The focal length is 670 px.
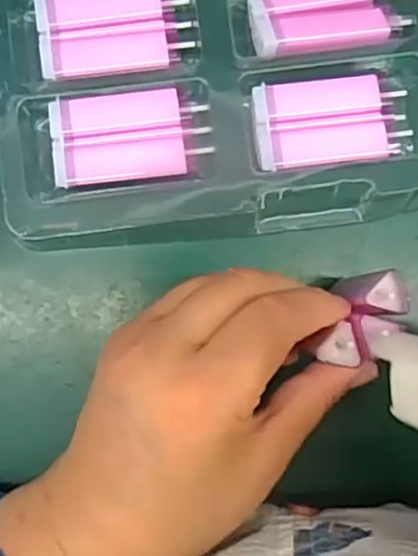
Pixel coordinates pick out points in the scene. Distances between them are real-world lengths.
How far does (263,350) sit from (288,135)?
4.56 inches

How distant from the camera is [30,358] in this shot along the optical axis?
0.302 metres

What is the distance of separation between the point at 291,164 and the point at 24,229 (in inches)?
4.69

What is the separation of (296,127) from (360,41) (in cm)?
4.8

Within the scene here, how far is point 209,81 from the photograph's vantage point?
11.36 inches

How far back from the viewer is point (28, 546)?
0.247 m

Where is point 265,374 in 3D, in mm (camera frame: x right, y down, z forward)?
(18, 31, 223)

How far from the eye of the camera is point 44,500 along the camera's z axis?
0.254m

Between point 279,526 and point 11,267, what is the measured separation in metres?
0.160

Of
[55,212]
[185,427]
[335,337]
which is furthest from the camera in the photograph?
[55,212]

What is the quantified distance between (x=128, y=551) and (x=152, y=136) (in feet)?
0.543

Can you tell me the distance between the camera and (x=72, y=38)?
291 millimetres

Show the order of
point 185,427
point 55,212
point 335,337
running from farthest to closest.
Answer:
1. point 55,212
2. point 335,337
3. point 185,427

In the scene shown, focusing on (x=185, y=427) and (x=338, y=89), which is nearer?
(x=185, y=427)

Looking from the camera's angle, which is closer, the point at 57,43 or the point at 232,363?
the point at 232,363

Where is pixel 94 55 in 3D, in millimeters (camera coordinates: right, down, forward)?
(-52, -101, 293)

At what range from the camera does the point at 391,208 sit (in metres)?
0.309

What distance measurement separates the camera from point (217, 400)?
8.46 inches

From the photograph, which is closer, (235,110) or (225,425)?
(225,425)

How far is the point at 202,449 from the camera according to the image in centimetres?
21.6

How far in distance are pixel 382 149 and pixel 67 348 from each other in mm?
168

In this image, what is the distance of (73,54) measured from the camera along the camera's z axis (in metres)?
0.291

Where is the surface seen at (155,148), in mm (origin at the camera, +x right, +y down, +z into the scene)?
(-24, -58, 290)
